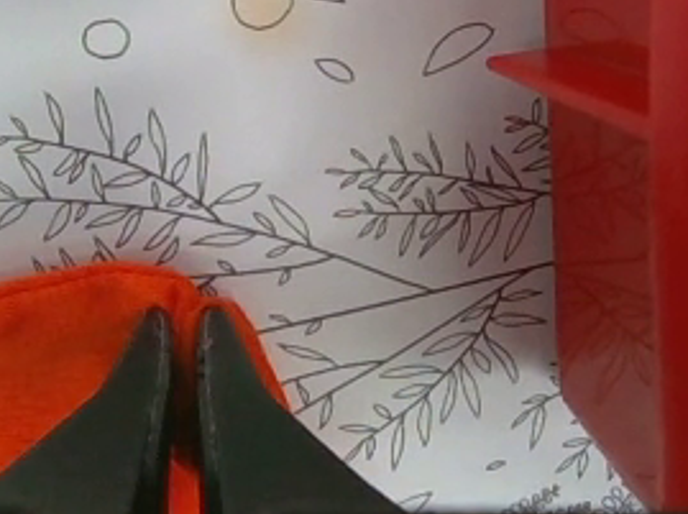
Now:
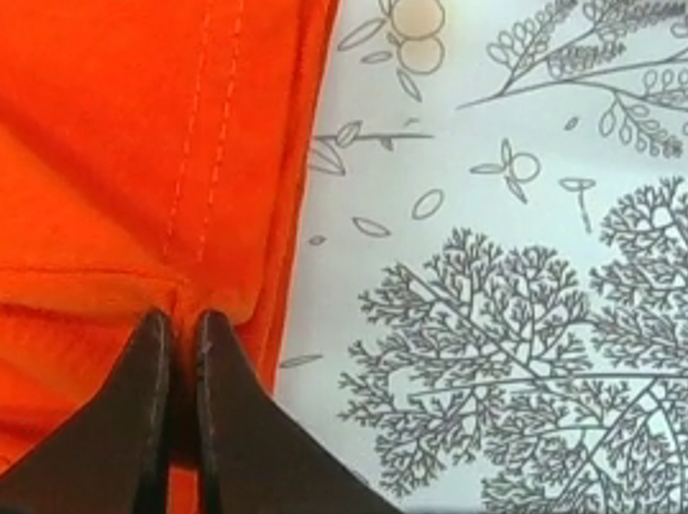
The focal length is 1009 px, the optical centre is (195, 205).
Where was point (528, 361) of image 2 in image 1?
out of view
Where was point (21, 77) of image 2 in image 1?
out of view
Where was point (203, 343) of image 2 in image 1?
on the gripper
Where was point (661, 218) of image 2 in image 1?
out of view
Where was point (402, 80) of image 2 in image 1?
out of view
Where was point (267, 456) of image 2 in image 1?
on the gripper
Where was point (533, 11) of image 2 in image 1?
out of view
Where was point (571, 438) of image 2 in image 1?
out of view
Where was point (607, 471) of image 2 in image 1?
out of view
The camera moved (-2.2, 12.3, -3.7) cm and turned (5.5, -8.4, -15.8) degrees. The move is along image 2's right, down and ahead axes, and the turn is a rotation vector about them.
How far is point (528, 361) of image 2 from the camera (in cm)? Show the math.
Same point in image 1: out of view, so can't triangulate
Depth ≈ 20.5 cm
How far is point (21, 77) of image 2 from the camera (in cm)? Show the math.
Same point in image 1: out of view, so can't triangulate
Depth ≈ 19.3 cm
